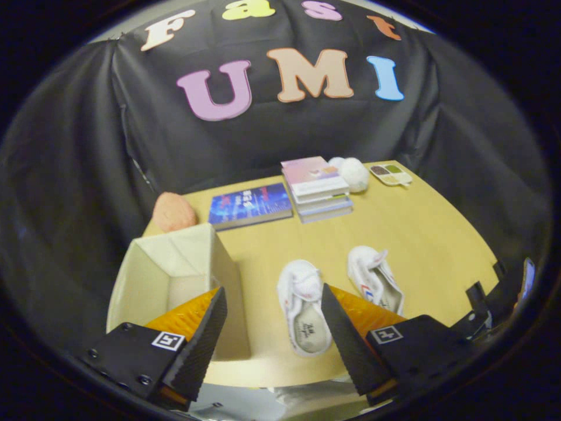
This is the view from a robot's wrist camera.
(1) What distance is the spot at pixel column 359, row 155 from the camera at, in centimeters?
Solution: About 86.5 cm
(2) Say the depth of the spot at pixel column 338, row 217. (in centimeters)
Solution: About 54.3 cm
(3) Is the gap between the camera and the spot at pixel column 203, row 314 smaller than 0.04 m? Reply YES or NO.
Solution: NO
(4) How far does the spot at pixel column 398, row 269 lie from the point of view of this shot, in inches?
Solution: About 14.2 in
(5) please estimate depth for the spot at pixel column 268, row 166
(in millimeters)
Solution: About 861 mm
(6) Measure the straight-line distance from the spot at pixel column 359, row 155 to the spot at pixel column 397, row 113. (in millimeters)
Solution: About 353 mm
